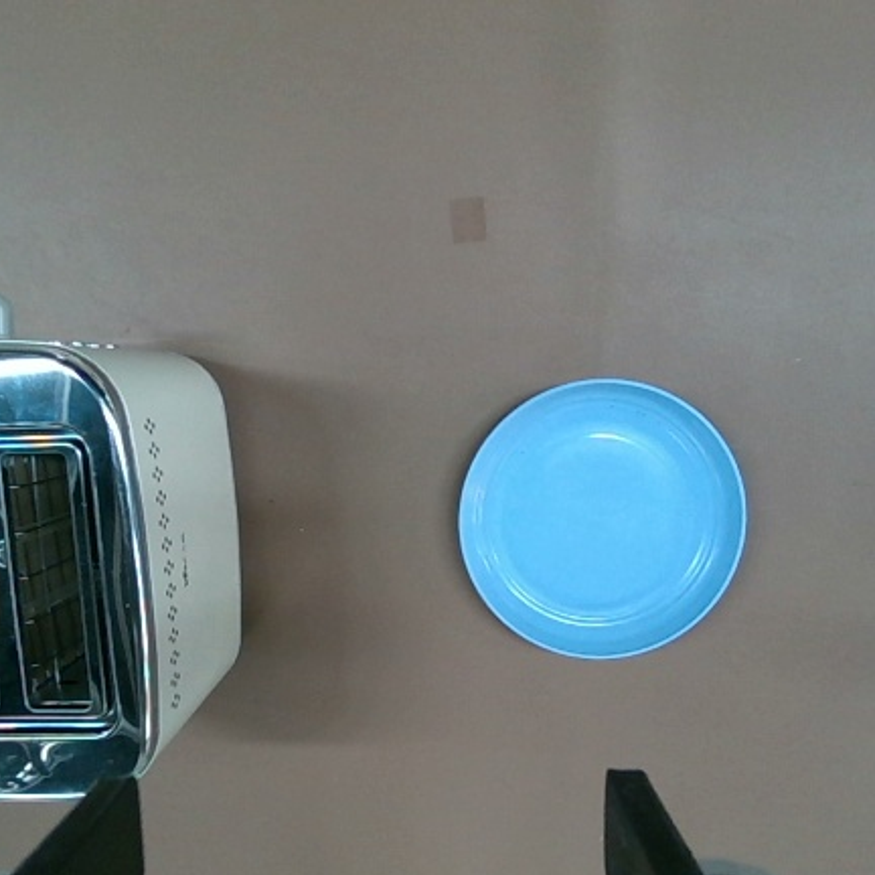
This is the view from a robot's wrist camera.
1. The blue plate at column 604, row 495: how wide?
19.8 cm
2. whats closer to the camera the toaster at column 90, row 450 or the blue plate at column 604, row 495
The toaster
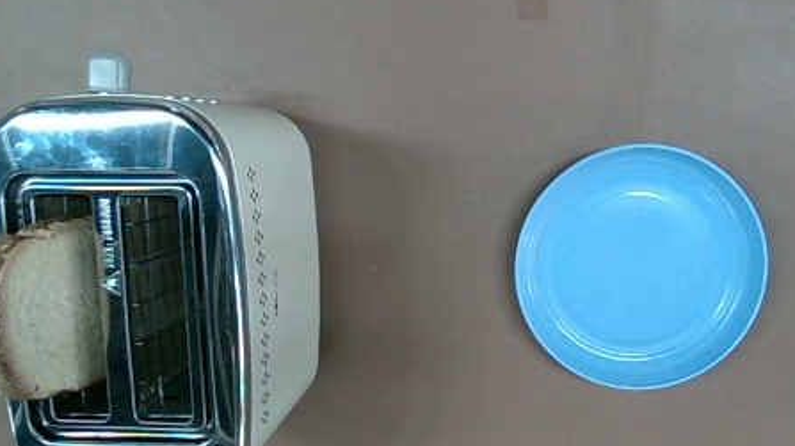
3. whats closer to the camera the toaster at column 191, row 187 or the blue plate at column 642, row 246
The toaster
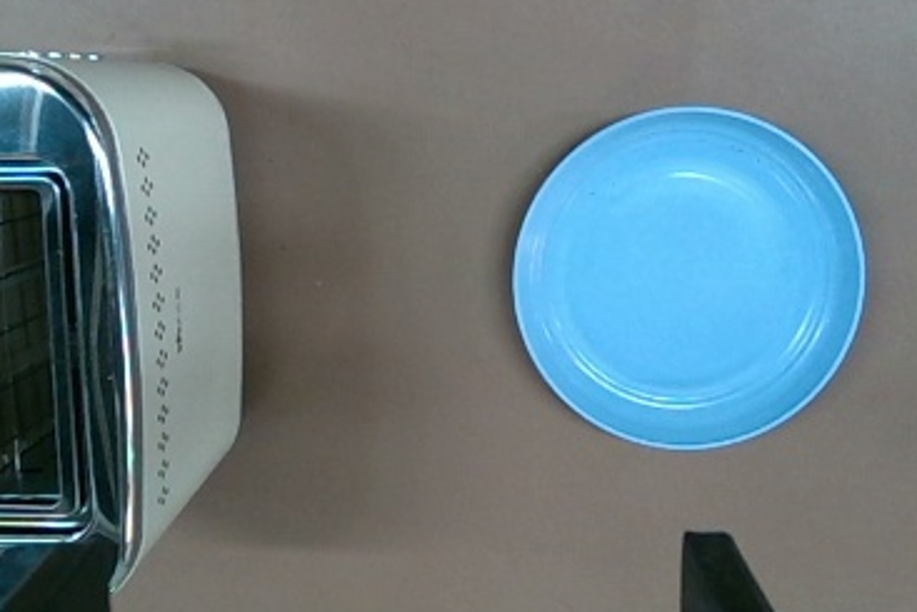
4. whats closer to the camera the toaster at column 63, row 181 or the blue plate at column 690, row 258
The toaster
